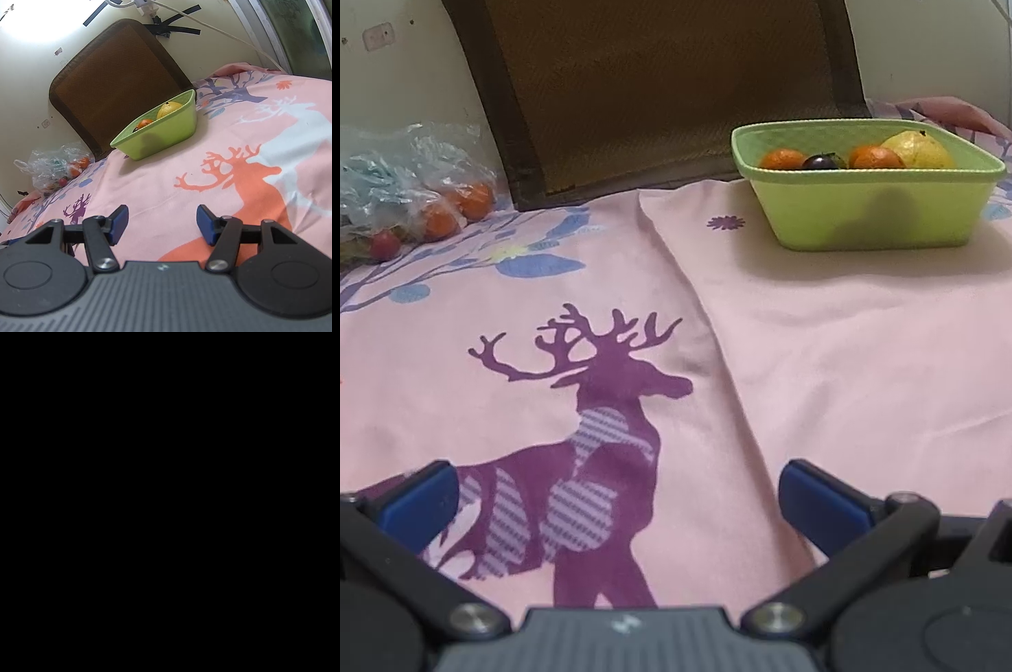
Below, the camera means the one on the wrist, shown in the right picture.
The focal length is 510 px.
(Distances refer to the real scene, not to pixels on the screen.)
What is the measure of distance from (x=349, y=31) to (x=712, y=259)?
434 millimetres

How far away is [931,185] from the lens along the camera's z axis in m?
0.247

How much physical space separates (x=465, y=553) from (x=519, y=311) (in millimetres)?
154

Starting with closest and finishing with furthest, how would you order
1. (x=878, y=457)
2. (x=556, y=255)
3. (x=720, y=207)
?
(x=878, y=457)
(x=556, y=255)
(x=720, y=207)

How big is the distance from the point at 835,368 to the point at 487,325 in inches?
7.18

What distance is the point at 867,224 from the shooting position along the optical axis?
27.2 cm

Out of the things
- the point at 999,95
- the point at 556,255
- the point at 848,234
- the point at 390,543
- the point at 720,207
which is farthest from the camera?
the point at 999,95

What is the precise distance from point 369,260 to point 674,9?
0.366 m

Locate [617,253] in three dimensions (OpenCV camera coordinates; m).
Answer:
(-0.037, -0.053, 0.322)

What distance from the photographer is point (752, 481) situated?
0.160 meters

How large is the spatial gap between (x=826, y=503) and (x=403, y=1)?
0.533 m

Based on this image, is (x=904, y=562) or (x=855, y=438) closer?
(x=904, y=562)

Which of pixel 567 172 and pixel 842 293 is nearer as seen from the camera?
pixel 842 293

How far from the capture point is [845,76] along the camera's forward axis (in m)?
0.469

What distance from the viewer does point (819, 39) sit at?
17.43 inches

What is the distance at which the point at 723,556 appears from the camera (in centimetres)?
14.2

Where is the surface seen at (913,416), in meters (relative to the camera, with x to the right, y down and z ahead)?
(0.089, 0.029, 0.176)

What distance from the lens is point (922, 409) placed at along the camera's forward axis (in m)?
0.178

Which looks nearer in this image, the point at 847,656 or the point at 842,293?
the point at 847,656

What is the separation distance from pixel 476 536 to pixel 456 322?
6.13 inches

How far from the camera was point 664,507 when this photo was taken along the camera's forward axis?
0.158 metres

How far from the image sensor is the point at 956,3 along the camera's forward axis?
44.7 centimetres

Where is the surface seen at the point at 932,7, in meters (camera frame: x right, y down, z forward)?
(0.310, -0.379, 0.450)
